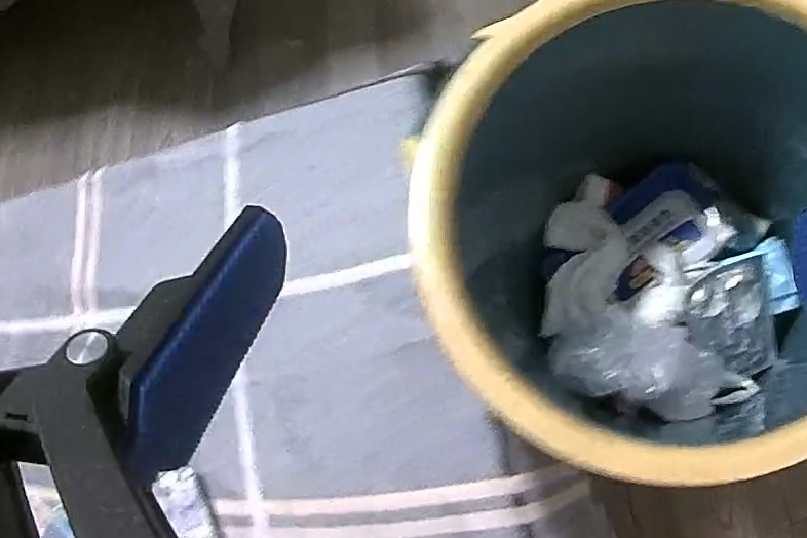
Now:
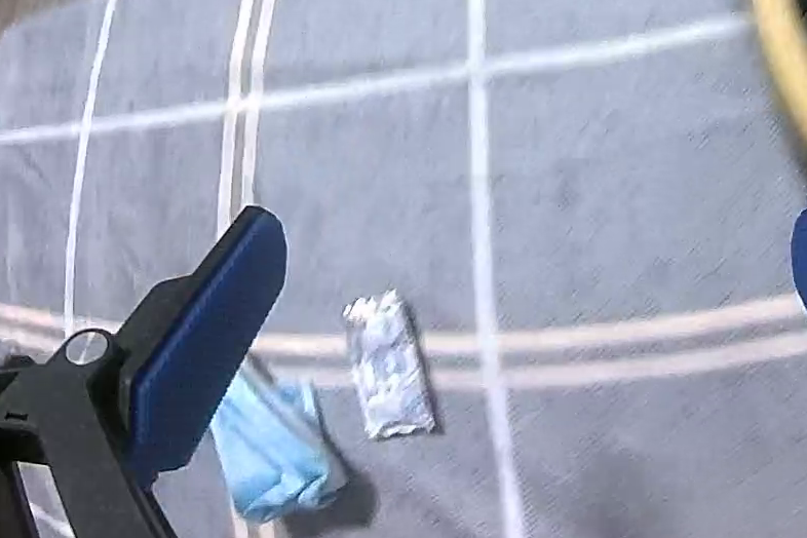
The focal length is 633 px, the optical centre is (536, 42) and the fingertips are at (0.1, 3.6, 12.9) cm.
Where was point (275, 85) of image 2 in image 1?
[103, 305]
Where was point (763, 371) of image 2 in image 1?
out of view
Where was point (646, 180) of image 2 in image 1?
[357, 386]
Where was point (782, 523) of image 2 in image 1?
out of view
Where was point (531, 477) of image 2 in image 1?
out of view
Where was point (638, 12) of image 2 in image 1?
[346, 250]
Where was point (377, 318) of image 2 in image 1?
[179, 487]
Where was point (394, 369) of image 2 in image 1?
[194, 524]
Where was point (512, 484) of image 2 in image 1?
out of view
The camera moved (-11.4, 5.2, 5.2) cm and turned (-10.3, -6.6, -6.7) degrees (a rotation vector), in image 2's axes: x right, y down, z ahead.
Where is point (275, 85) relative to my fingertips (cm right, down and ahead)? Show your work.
Match in image 1: (103, 305)
Lens distortion: too large to triangulate
Depth by eye ≈ 29.5 cm
Right of the camera ≈ -13.0 cm
Down from the camera ≈ 2.2 cm
Offset = (right, down, depth) − fingertips = (-13.0, 2.2, 29.5) − (0.1, 3.6, 12.9) = (-13.1, -1.4, 16.6) cm
Would closing now pinch that exact spot? no
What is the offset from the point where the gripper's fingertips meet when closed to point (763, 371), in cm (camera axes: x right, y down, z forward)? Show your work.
Match in image 1: out of view, so can't triangulate
Depth by eye ≈ 20.0 cm
Right of the camera ≈ 8.4 cm
Down from the camera ≈ 12.2 cm
Offset = (right, down, depth) − fingertips = (8.4, 12.2, 20.0) − (0.1, 3.6, 12.9) = (8.3, 8.6, 7.1) cm
Would closing now pinch that exact spot? no
